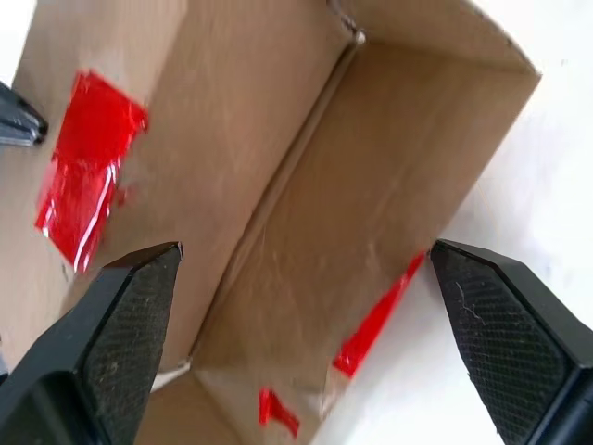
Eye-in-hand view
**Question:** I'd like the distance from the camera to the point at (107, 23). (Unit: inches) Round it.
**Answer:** Depth: 4 inches.

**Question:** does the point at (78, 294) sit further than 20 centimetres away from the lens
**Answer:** no

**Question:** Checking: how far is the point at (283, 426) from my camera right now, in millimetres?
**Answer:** 118 millimetres.

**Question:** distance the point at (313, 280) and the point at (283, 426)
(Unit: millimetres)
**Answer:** Around 49 millimetres.

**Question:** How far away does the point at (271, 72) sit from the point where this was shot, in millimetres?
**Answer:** I'd estimate 100 millimetres.

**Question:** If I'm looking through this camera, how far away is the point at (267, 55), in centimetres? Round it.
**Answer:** Roughly 9 centimetres from the viewpoint.

